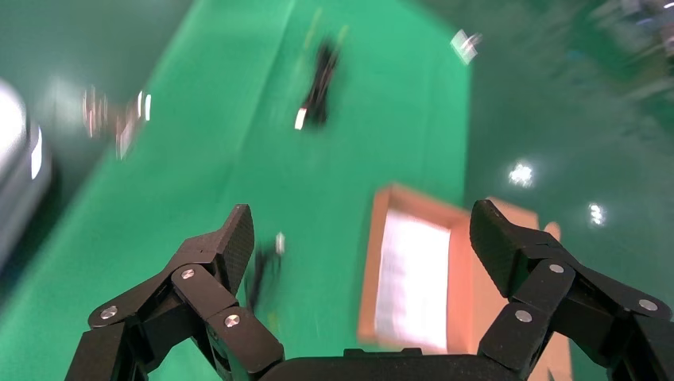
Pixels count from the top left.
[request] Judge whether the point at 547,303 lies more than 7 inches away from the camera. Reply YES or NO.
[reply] NO
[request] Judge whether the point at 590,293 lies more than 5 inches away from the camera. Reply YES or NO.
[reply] NO
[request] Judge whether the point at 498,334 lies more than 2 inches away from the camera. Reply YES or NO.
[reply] YES
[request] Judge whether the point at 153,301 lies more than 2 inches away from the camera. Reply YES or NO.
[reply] YES
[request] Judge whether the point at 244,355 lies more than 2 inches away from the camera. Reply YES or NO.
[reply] YES
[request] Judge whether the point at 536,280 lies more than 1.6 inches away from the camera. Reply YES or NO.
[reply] YES
